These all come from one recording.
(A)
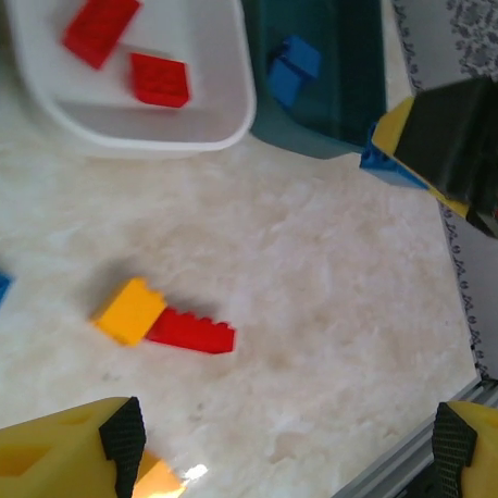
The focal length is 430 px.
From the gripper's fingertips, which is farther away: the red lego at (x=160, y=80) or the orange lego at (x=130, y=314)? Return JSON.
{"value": "red lego"}
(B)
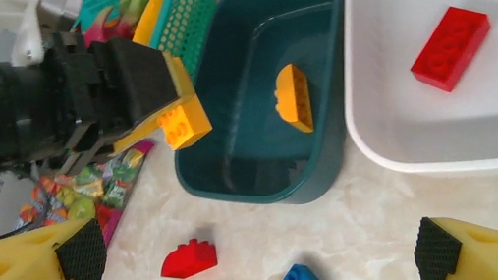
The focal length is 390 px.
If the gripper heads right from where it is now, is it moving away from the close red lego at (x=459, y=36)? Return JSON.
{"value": false}
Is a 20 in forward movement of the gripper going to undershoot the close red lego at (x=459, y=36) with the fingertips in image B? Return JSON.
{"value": false}
